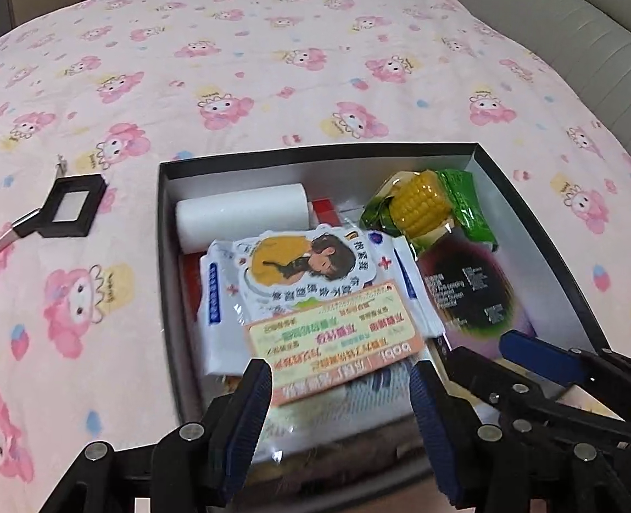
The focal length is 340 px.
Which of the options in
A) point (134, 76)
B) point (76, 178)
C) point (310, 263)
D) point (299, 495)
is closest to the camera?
point (299, 495)

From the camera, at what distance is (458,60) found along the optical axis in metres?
0.514

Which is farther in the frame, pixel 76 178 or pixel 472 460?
pixel 76 178

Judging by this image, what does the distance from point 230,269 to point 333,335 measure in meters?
0.082

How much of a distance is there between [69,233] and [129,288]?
101 mm

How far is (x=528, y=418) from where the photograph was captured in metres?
0.092

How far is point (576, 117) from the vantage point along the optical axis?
18.17 inches

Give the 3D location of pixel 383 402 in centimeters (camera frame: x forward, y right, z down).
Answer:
(21.6, 4.7, 10.1)

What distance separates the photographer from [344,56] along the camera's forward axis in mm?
530

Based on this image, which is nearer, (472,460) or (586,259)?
(472,460)

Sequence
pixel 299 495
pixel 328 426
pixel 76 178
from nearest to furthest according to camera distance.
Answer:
pixel 299 495
pixel 328 426
pixel 76 178

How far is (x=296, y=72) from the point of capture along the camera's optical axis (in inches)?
19.19

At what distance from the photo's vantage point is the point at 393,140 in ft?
1.405

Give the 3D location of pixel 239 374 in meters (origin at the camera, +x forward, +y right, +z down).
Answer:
(0.190, -0.046, 0.070)

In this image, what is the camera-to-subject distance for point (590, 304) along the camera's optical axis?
0.273 meters

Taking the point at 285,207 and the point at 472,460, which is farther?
the point at 285,207

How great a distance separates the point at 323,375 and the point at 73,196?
1.044 ft

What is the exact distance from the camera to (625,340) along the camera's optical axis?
0.805ft

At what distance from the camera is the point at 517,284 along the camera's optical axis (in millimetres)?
286

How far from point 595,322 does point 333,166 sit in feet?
0.836

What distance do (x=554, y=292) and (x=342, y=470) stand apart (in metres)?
0.229

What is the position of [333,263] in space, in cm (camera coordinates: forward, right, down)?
(23.8, 1.2, 0.5)

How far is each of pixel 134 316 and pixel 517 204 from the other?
350 millimetres
